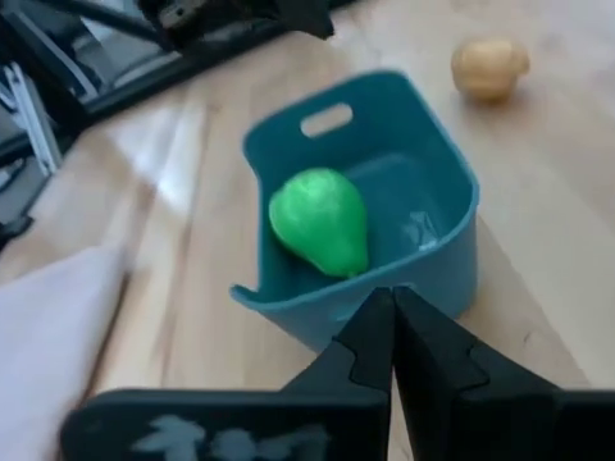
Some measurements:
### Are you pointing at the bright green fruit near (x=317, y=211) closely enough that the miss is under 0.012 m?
no

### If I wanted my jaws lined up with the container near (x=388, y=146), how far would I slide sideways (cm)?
right 1.5

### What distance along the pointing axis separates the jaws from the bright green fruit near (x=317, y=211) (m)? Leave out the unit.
0.100

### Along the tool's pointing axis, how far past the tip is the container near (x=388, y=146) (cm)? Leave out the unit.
17.6

